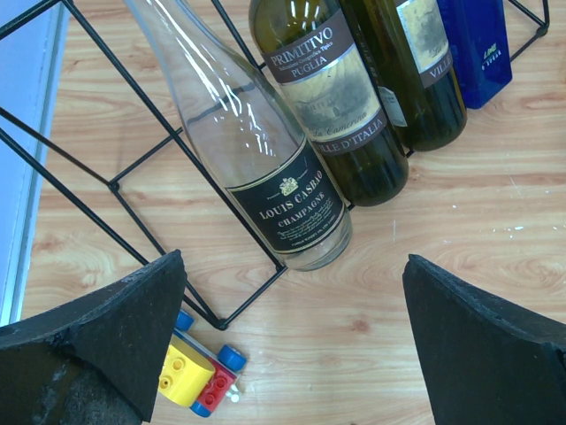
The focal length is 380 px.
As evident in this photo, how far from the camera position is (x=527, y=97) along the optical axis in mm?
432

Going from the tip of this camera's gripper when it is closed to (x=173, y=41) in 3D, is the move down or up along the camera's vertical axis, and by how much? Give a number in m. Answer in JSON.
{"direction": "up", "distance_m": 0.129}

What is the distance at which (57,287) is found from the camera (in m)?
0.40

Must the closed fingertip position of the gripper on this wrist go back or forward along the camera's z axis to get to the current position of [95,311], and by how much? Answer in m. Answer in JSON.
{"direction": "back", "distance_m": 0.061}

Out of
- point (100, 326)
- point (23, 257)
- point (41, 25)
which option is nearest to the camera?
point (100, 326)

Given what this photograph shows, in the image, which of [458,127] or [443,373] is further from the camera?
[458,127]

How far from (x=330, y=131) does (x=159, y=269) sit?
22.3cm

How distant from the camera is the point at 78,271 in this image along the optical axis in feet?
1.33

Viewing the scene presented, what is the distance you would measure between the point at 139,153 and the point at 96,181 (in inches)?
2.19

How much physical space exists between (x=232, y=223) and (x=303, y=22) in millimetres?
213

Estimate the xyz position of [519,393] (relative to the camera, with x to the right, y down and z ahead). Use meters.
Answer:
(0.046, 0.035, 0.071)

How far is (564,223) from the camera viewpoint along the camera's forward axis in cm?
39.1

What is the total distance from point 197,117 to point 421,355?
0.21 m

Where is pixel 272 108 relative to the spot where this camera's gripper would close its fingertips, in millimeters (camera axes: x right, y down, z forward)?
(-11, -96, 135)

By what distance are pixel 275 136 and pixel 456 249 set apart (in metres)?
0.23

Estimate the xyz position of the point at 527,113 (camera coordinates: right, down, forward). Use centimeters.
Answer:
(28.1, -11.4, 42.7)

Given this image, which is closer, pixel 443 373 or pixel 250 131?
pixel 443 373

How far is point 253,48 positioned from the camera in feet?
1.53

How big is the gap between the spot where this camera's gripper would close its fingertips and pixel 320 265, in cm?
19.8

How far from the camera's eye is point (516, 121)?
0.42m

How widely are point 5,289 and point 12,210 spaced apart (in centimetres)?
9.4

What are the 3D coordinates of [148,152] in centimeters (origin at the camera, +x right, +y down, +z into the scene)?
(-15.0, -6.6, 43.1)

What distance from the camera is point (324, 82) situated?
11.36 inches

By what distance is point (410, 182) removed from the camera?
412 millimetres

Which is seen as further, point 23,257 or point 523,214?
point 23,257

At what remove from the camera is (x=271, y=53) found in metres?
0.29

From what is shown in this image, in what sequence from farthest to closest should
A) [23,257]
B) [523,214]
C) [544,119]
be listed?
[23,257] > [544,119] > [523,214]
